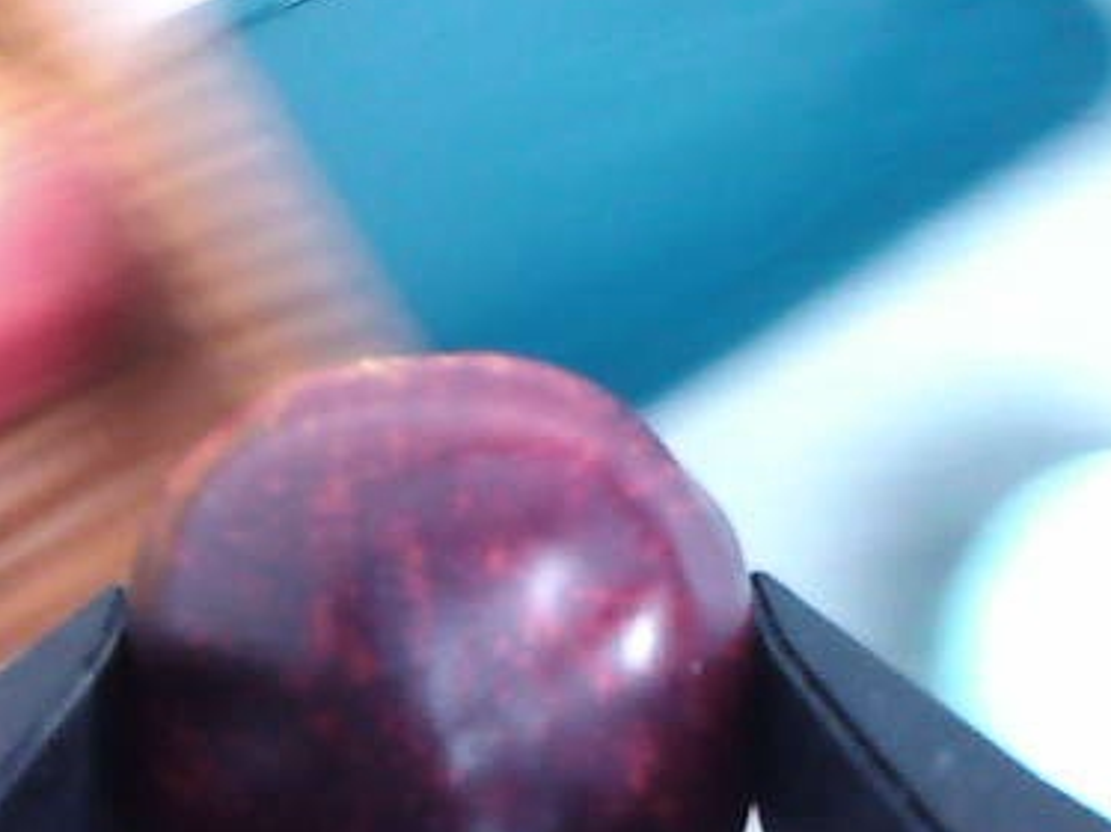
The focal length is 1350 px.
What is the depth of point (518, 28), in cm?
37.6
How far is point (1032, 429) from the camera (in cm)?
35.0
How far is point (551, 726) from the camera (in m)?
0.093
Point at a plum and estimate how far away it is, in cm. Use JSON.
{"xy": [444, 678], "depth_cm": 9.3}
